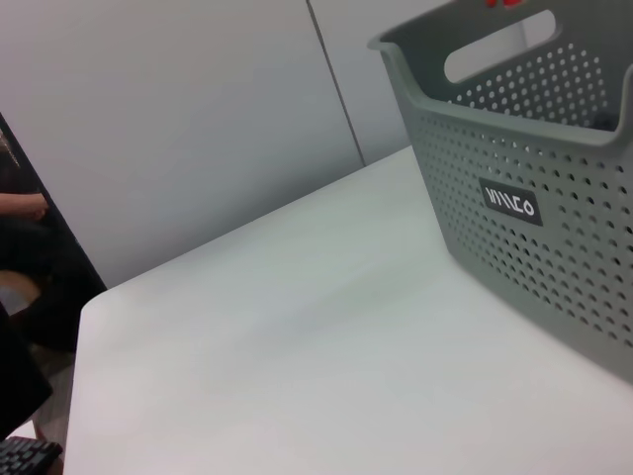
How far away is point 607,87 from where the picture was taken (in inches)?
21.20

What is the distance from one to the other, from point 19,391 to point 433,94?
62.6 cm

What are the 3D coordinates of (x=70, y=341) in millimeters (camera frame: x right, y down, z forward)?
(-929, 373, 2232)

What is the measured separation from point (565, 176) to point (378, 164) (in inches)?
19.52

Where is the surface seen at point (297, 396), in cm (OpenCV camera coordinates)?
(-1.8, 11.2, 43.3)

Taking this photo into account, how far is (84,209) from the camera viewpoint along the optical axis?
0.774 meters

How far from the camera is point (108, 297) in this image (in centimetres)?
72.0

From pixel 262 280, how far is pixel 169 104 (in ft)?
0.930

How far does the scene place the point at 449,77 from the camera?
0.825 metres

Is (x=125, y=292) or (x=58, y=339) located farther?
(x=58, y=339)

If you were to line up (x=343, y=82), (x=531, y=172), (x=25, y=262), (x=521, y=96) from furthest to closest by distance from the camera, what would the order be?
(x=25, y=262), (x=343, y=82), (x=521, y=96), (x=531, y=172)

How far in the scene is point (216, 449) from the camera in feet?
1.361

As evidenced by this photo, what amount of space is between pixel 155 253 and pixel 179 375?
33.1 centimetres

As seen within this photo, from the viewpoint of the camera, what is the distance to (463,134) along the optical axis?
37.0 centimetres

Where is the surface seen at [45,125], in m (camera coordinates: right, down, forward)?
(-0.334, -0.140, 0.729)

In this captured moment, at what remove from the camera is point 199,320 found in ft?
1.927

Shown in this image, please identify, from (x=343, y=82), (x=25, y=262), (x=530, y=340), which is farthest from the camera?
(x=25, y=262)

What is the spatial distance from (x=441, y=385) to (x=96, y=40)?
1.871 ft

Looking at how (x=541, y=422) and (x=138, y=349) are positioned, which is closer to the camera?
(x=541, y=422)

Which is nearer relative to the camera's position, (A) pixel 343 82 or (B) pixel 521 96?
(B) pixel 521 96

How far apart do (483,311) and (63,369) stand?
6.922ft

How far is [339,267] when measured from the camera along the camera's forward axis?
1.890 ft

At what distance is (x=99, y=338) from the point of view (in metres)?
0.630
